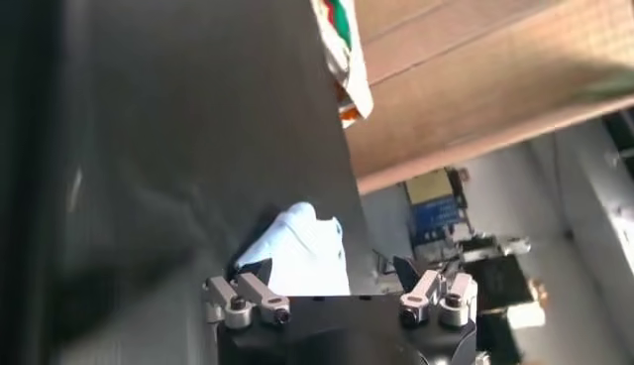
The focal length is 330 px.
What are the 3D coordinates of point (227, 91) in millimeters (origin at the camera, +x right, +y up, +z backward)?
(-98, 103, -351)

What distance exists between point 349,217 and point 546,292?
23.777 ft

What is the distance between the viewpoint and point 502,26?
1691mm

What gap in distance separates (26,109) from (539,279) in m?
7.735

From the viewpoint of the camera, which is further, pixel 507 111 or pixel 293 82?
pixel 507 111

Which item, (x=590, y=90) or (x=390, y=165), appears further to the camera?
(x=390, y=165)

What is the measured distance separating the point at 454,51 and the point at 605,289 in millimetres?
6387

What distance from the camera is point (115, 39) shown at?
0.770ft

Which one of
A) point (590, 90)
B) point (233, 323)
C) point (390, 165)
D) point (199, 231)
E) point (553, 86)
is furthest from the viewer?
point (390, 165)

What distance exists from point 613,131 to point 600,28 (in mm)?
5462

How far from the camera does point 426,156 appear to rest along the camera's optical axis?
1.943 m

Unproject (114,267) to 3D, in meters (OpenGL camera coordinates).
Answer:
(-0.116, -0.045, -0.184)

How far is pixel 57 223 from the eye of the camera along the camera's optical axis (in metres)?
0.165

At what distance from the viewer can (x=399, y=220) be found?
5.857 metres

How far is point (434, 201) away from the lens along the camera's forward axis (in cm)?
698.6

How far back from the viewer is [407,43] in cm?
206.5

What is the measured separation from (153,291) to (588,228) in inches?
301.69

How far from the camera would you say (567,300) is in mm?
5919

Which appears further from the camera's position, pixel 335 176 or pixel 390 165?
pixel 390 165

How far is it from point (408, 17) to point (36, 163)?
2.458 metres

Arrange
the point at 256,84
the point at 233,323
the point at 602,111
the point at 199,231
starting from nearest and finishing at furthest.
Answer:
the point at 233,323 < the point at 199,231 < the point at 256,84 < the point at 602,111

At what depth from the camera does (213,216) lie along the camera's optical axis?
27.2 cm

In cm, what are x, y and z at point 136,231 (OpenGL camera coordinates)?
(-11.5, -2.8, -20.4)
